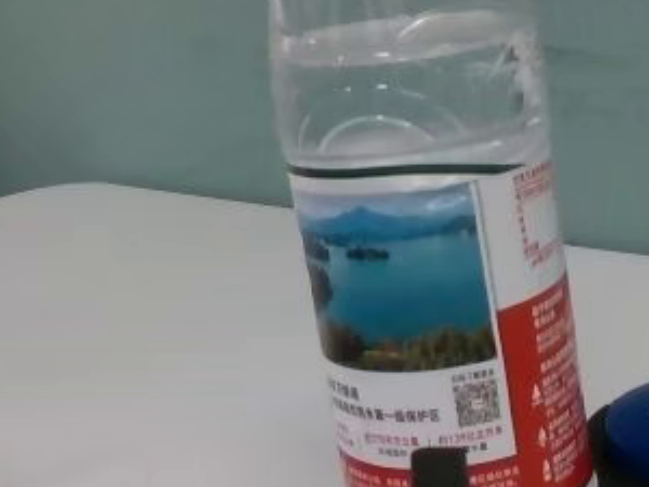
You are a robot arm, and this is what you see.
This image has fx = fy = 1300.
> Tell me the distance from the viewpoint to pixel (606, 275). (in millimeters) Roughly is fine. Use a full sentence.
The depth at pixel (606, 275) is 606 mm.
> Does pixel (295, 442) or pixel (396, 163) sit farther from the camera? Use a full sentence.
Comparing pixel (295, 442) with pixel (396, 163), the object at greater depth is pixel (295, 442).
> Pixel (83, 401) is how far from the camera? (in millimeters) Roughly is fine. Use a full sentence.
Seen from the camera, pixel (83, 401) lies at a depth of 551 mm.
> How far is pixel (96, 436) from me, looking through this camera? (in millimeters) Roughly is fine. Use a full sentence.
The distance between the camera and pixel (96, 436) comes out to 512 mm.
